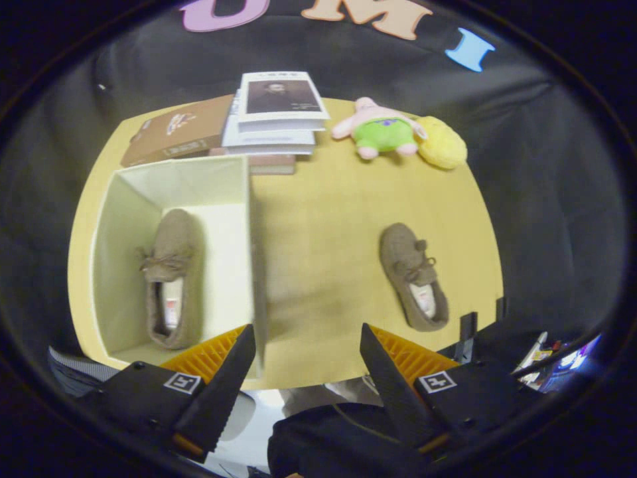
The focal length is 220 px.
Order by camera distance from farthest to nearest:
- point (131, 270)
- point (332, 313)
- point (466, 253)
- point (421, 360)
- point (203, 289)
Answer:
point (466, 253) → point (332, 313) → point (203, 289) → point (131, 270) → point (421, 360)

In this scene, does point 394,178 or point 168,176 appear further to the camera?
point 394,178

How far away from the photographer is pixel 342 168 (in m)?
0.459

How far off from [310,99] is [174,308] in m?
0.505

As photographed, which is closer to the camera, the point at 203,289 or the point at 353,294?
the point at 203,289

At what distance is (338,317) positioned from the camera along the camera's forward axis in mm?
348

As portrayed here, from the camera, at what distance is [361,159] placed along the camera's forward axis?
0.480m

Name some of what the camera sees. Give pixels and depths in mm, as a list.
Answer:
- pale cream storage box (229, 189): 300 mm
- matching brown shoe (409, 265): 331 mm
- yellow plush toy (442, 143): 444 mm
- brown book (180, 133): 331 mm

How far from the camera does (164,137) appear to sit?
0.329 metres

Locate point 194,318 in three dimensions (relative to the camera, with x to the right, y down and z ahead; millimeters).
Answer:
(-190, 139, 274)

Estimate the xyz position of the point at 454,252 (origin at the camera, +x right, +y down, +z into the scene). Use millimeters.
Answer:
(321, 33, 443)

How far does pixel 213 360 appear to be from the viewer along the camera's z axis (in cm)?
8.7

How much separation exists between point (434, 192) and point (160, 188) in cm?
59.2

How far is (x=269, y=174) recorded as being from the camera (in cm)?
41.5

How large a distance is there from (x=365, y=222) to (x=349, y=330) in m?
0.236

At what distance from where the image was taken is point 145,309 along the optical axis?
0.242 metres

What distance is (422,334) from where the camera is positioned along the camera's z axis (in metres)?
0.363

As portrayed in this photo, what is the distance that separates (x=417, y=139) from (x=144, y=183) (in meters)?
0.616
